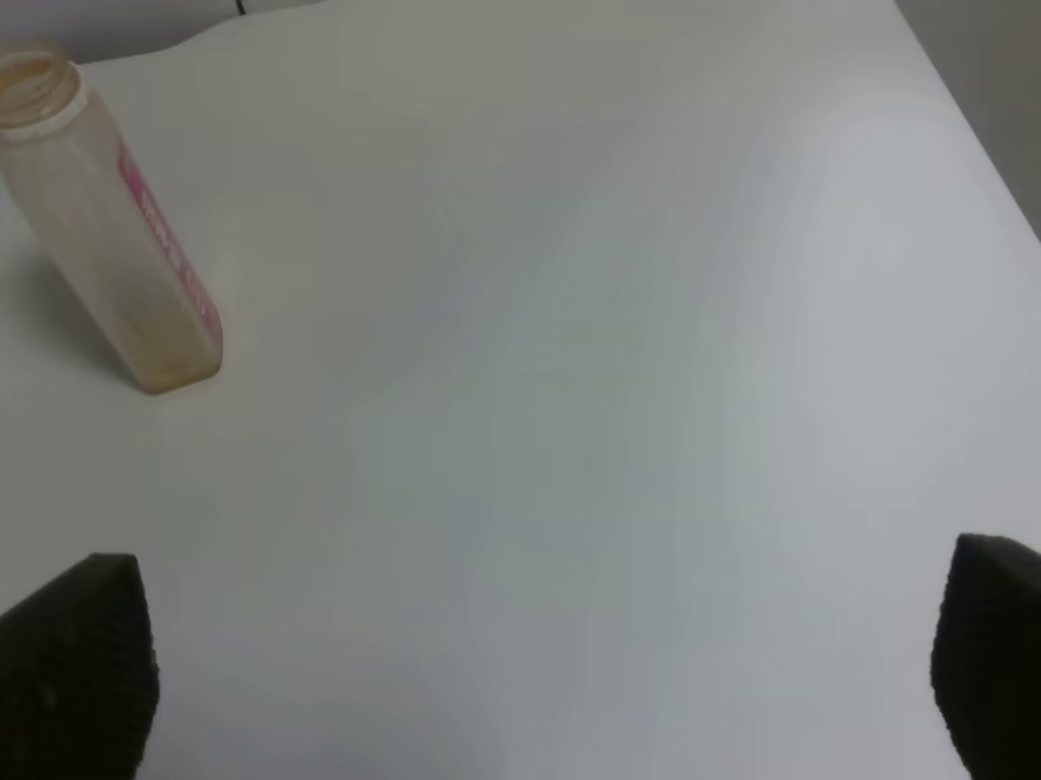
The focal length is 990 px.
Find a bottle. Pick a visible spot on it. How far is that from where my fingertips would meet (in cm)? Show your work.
Where the fingertips would meet: at (543, 637), depth ≈ 12.0 cm
Bottle: at (74, 179), depth ≈ 34.0 cm
Ahead = object depth − fingertip depth = 34.0 − 12.0 = 22.0 cm
Right of the fingertips ≈ -15.5 cm
Down from the fingertips ≈ -10.2 cm
Distance = √(ahead² + right² + down²) = √(22.0² + (-15.5)² + (-10.2)²) = 28.8 cm
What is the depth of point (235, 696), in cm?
35.0
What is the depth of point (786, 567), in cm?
36.7
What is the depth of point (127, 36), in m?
0.621
